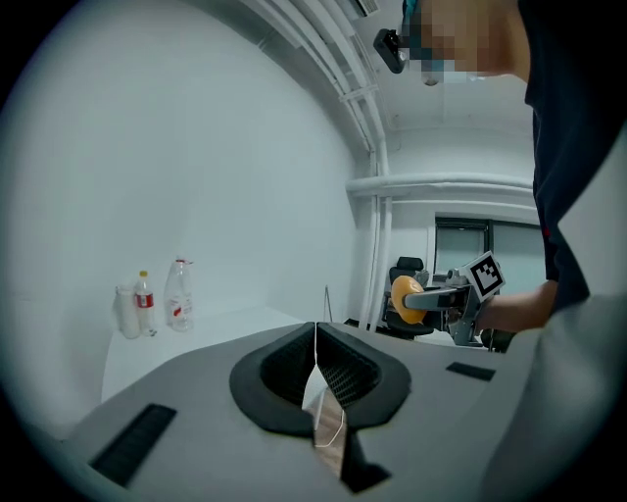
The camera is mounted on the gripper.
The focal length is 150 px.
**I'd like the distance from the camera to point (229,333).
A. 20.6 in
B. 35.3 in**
A. 20.6 in

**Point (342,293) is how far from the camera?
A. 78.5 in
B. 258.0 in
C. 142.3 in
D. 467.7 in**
A. 78.5 in

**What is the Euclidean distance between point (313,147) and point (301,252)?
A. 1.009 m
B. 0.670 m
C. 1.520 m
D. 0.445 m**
A. 1.009 m

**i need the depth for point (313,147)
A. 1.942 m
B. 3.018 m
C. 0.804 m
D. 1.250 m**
D. 1.250 m

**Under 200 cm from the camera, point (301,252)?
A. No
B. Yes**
B. Yes

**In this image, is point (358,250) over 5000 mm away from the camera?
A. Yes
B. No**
B. No

